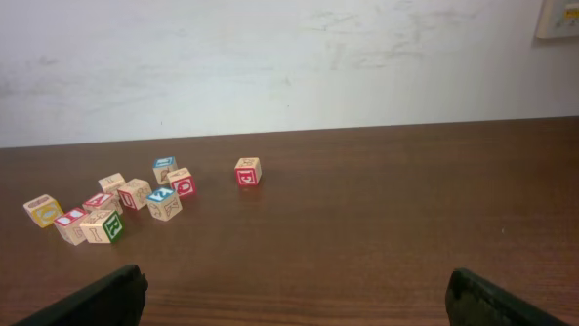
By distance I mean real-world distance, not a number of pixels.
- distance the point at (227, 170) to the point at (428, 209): 30.5 centimetres
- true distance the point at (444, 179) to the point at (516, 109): 29.0 centimetres
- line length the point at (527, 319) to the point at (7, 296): 44.1 centimetres
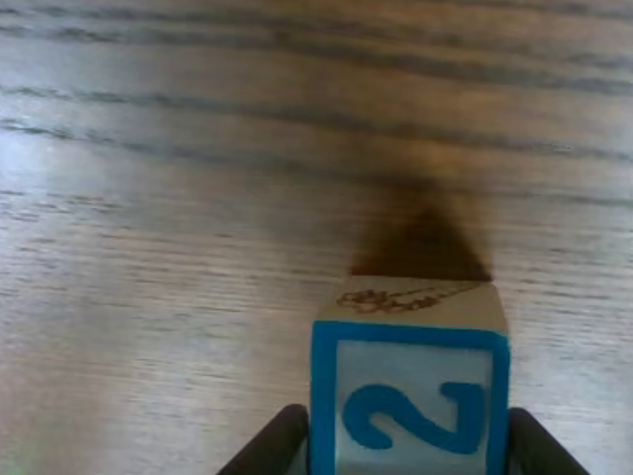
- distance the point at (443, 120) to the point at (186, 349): 9.0 centimetres
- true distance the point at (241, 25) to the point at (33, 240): 7.0 centimetres
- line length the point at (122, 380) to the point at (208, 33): 10.8 centimetres
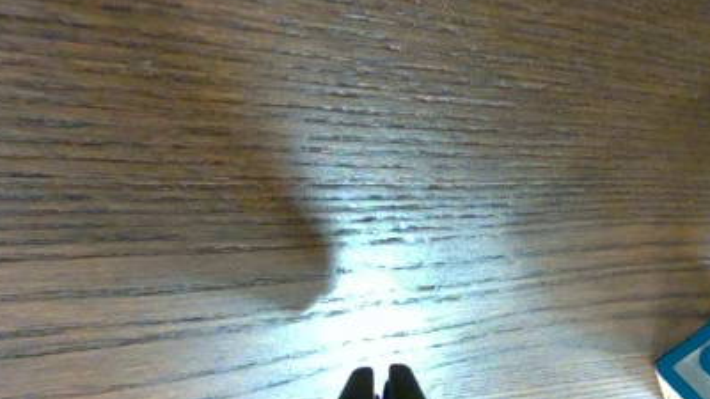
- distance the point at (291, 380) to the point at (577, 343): 7.5 centimetres
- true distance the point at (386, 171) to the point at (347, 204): 0.8 centimetres
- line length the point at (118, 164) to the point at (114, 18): 1.9 centimetres
